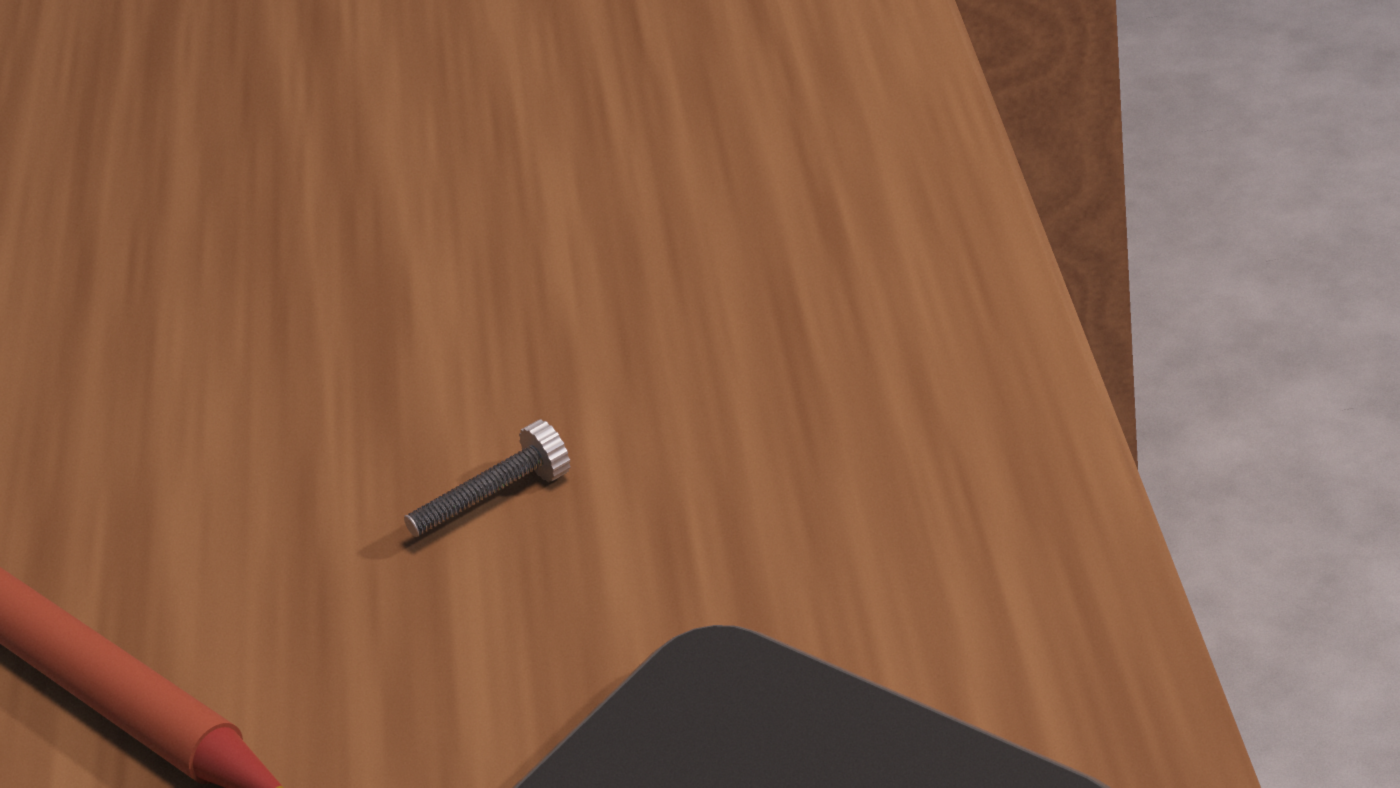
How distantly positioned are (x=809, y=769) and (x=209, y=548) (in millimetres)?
117

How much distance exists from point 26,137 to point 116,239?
0.05 m

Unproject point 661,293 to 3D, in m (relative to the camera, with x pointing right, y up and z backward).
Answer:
(-0.007, 0.017, -0.480)

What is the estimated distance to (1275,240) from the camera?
1709 millimetres

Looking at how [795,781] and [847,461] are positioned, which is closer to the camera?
[795,781]

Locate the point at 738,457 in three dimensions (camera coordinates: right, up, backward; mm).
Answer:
(6, -10, -442)

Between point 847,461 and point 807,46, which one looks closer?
point 847,461

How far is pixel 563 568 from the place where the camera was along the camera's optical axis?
426mm

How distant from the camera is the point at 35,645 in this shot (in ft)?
1.36

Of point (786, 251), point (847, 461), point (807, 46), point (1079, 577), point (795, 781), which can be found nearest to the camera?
point (795, 781)

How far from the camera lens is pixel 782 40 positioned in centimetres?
54.1

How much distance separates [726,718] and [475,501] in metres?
0.07

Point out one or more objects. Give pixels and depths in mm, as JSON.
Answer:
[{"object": "bolt", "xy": [532, 457], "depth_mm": 439}]

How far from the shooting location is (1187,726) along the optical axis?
0.38 m

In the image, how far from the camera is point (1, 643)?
1.391 ft

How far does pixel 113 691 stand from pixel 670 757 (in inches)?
3.36

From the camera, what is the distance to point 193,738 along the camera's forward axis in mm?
394

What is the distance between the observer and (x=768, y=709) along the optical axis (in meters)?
0.38
